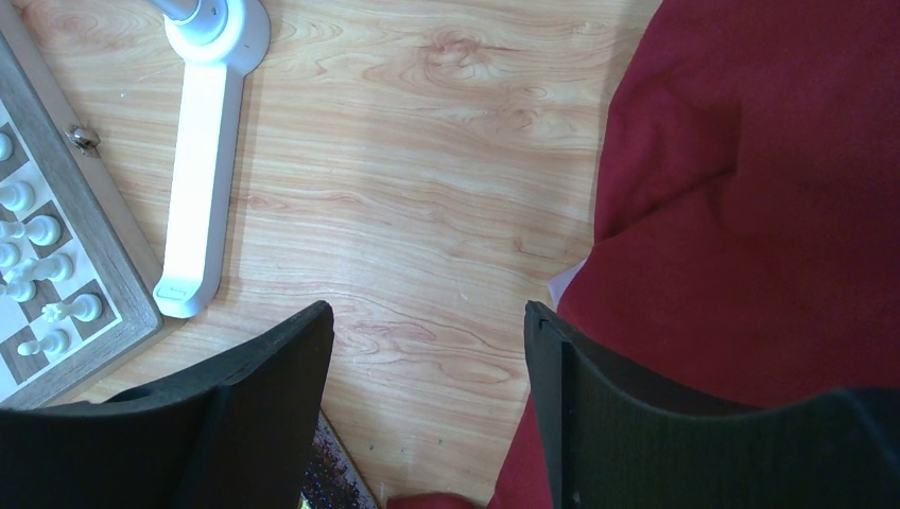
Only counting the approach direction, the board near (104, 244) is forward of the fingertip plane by 11 centimeters.
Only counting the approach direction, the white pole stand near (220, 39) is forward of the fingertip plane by 19 centimeters.
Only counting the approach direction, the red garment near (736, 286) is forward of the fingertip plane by 3 centimeters.
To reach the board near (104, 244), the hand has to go left.
